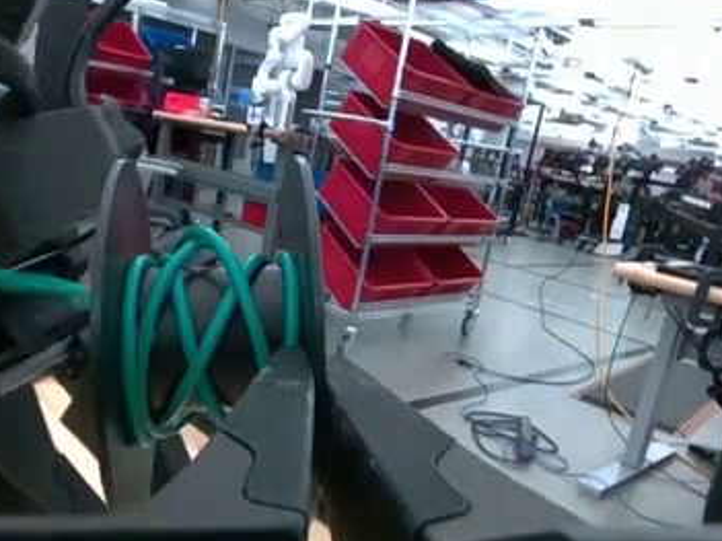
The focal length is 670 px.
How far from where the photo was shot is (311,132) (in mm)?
3451

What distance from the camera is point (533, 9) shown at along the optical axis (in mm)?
5325

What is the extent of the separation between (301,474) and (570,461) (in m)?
2.749

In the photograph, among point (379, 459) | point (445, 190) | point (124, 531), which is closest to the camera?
point (124, 531)

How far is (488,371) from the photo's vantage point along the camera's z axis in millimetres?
3477

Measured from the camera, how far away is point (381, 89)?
10.071 ft

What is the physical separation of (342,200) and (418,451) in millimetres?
3216

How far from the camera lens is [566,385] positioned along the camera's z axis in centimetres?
349.6

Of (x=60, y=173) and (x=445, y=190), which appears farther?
(x=445, y=190)

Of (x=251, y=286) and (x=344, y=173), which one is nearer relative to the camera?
(x=251, y=286)

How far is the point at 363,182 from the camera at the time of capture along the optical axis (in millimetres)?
3241

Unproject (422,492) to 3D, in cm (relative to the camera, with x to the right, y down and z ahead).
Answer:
(0.6, 2.1, 6.5)

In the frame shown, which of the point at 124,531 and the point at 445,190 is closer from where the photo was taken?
the point at 124,531

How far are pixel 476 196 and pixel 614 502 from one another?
6.297ft

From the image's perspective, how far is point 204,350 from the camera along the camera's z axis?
0.381 ft

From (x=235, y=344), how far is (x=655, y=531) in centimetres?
8.9

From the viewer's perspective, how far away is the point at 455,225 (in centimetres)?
363.0

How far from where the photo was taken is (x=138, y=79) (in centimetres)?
413.1

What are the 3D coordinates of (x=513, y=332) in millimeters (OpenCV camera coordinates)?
(906, 379, 4287)

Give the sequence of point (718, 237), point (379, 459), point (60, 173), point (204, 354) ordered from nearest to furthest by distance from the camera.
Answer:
point (379, 459)
point (204, 354)
point (60, 173)
point (718, 237)

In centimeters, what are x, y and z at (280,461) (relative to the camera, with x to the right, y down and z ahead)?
(-0.8, 1.9, 6.7)

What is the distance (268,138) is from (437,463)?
355.1 cm
